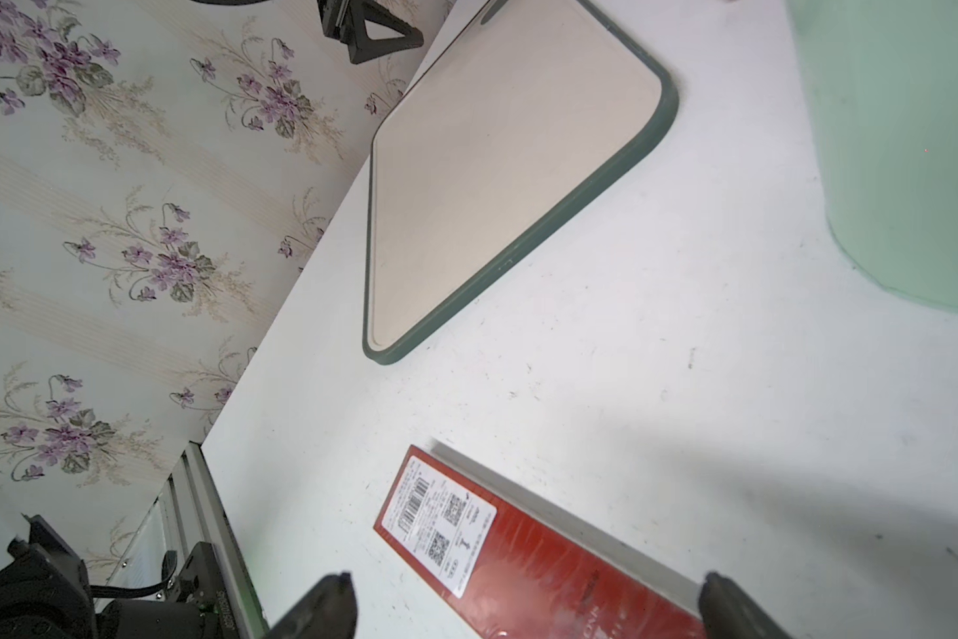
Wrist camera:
Relative to where the gripper currently aims, the flat red box at [549, 605] lies 1 centimeter to the right and 6 centimeters down.
Projected onto the approach axis, the distance from the fingertips to the flat red box at [549, 605] comes to 4 centimeters.
